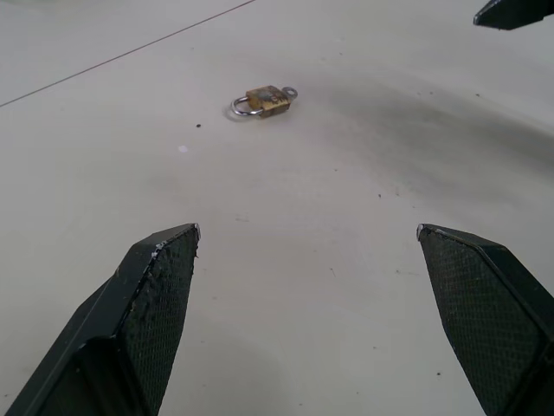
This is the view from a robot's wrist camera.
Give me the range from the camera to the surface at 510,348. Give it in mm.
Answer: 64
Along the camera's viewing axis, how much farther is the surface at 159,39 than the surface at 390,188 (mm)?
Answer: 61
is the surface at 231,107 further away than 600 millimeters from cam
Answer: No.
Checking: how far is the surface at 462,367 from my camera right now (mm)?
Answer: 79
